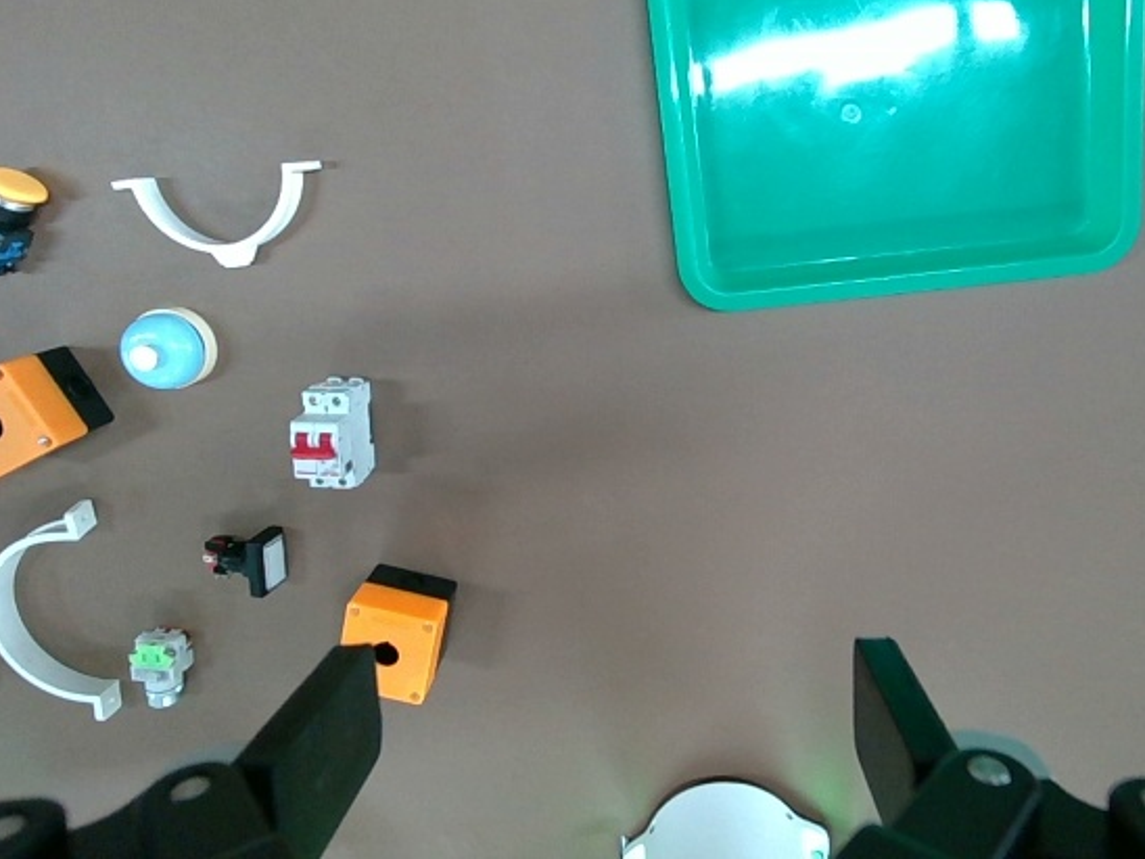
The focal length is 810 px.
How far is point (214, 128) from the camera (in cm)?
60.1
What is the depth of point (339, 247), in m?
0.621
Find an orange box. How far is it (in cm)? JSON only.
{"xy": [398, 613], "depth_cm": 62.8}
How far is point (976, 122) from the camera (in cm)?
58.4
